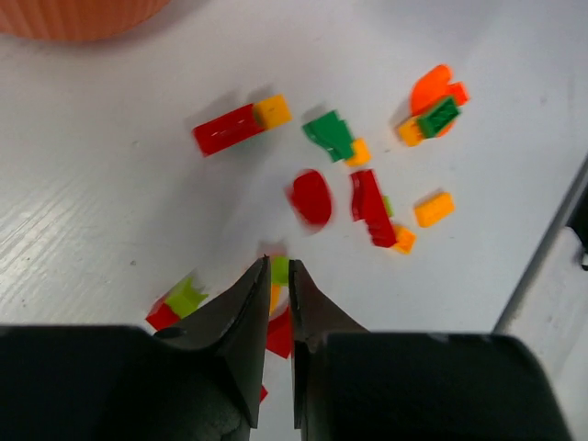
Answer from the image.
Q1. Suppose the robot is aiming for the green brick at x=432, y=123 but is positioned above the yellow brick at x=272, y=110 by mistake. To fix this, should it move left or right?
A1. right

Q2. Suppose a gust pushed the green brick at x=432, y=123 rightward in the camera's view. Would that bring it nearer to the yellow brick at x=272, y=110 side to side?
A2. no

